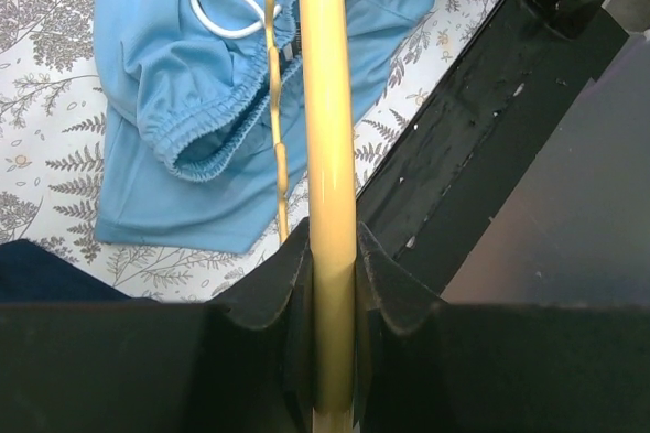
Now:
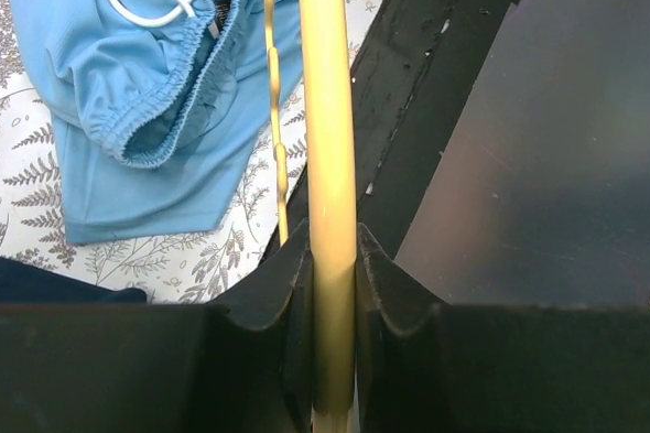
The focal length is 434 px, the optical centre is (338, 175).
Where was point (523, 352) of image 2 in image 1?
on the gripper
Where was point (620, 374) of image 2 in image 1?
on the gripper
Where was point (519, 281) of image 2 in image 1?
hidden
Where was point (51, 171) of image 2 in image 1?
[94, 162]
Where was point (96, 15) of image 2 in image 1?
[176, 17]
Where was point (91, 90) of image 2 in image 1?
[155, 91]
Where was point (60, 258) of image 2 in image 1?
[83, 252]
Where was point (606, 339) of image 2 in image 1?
on the gripper
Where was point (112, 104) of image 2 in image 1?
[173, 108]
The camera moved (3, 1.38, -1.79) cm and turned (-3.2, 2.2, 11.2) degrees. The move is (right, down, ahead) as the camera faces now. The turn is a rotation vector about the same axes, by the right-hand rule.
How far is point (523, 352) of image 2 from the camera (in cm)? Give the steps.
In image 1: it moves with the camera, so can't triangulate
Depth ≈ 3.1 cm
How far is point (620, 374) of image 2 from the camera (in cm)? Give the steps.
In image 1: it moves with the camera, so can't triangulate
Depth ≈ 3.0 cm
